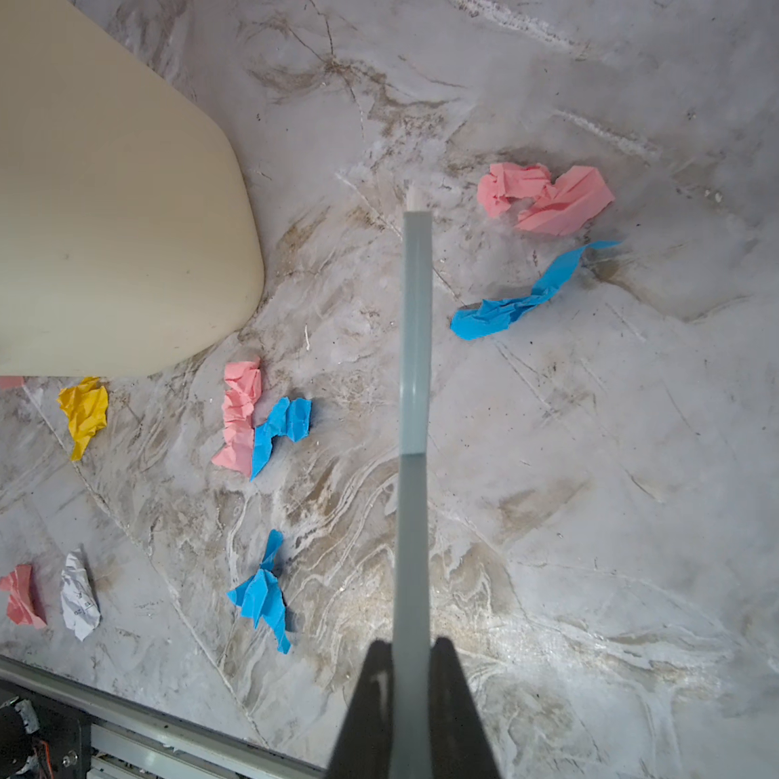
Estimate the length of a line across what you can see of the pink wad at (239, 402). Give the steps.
Physical size ~ 8.2 cm
Edges: (231, 468), (245, 361)
Size in the image = sqrt((245 - 231)**2 + (468 - 361)**2) = 108 px
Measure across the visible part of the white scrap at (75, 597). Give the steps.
Physical size ~ 6.9 cm
Edges: (65, 564), (87, 635)
Size in the image = sqrt((87 - 65)**2 + (635 - 564)**2) = 74 px
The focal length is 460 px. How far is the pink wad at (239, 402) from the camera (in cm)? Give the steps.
Distance from the camera = focal length * physical size / size in the image = 460 * 8.2 / 108 = 34.9 cm
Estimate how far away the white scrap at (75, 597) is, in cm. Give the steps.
Distance from the camera = focal length * physical size / size in the image = 460 * 6.9 / 74 = 42.9 cm
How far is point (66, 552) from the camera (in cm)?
47.9
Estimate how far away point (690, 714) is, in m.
0.25
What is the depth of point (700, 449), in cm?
24.8
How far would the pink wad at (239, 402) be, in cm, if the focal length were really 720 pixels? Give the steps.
Distance from the camera = focal length * physical size / size in the image = 720 * 8.2 / 108 = 54.7 cm
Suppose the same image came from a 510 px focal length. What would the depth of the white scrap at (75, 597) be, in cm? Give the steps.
Distance from the camera = focal length * physical size / size in the image = 510 * 6.9 / 74 = 47.6 cm
